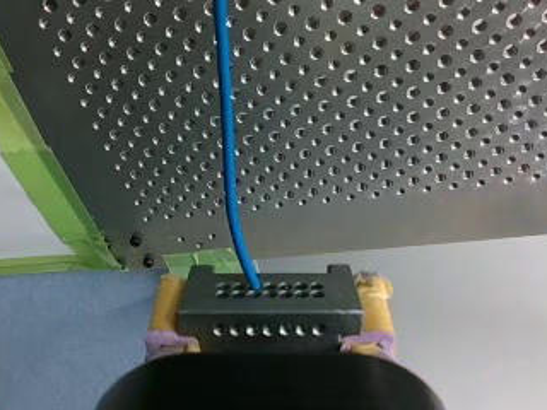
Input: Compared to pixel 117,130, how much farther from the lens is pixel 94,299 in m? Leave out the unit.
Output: 0.167
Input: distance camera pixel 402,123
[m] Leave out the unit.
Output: 0.373
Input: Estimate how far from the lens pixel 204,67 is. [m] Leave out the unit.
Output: 0.349
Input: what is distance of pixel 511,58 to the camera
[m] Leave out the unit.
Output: 0.335
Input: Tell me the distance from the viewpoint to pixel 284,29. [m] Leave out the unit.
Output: 0.330
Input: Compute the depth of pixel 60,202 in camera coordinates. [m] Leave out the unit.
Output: 0.444
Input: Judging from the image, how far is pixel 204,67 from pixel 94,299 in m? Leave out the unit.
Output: 0.321
